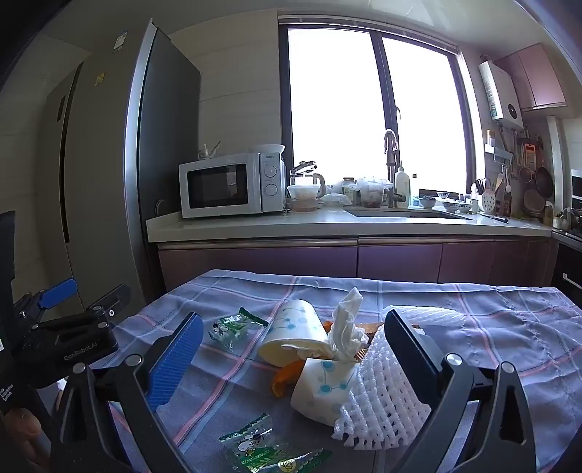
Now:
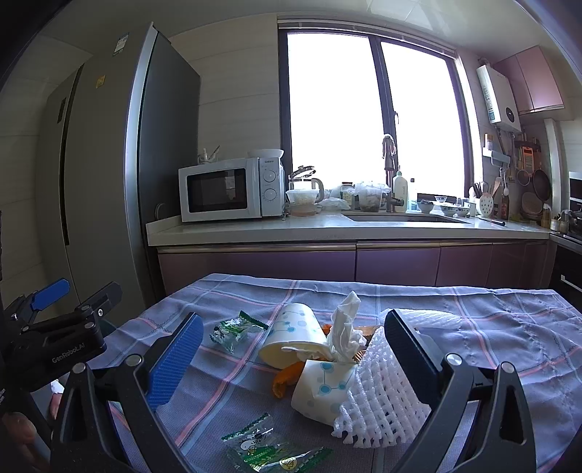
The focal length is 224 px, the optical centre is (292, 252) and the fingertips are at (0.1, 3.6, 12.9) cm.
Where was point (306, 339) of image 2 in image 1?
[307, 336]
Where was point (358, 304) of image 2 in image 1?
[360, 301]
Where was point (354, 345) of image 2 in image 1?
[356, 343]
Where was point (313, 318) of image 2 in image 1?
[314, 315]
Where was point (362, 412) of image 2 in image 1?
[364, 413]
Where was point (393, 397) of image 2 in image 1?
[395, 398]
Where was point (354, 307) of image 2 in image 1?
[355, 304]
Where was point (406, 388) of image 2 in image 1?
[408, 388]
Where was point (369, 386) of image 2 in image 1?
[371, 387]
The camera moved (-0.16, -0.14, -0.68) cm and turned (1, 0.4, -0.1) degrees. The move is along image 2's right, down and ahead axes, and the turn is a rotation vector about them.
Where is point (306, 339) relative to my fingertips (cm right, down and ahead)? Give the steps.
In image 1: (307, 336)
Lens distortion: small
Corrected for the turn = (307, 336) rotated by (-1, -0.4, 0.1) degrees = (305, 340)
Disparity in x = 305 − 306 = -1 px, too small to triangulate
Depth by eye ≈ 23.2 cm
Right of the camera ≈ 1.5 cm
Down from the camera ≈ 9.6 cm
Offset = (right, down, depth) − fingertips = (1.5, 9.6, 23.2) − (0.1, 3.6, 12.9) = (1.4, 6.0, 10.3) cm
Between the fingers? no
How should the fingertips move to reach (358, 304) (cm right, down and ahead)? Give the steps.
In image 1: (360, 301)
Lens distortion: small
Corrected for the turn = (360, 301) rotated by (-1, -0.4, 0.1) degrees = (358, 305)
Disparity in y = 305 − 304 = 1 px, too small to triangulate
Depth by eye ≈ 20.6 cm
Right of the camera ≈ 6.4 cm
Down from the camera ≈ 5.1 cm
Offset = (right, down, depth) − fingertips = (6.4, 5.1, 20.6) − (0.1, 3.6, 12.9) = (6.3, 1.5, 7.7) cm
Between the fingers? no
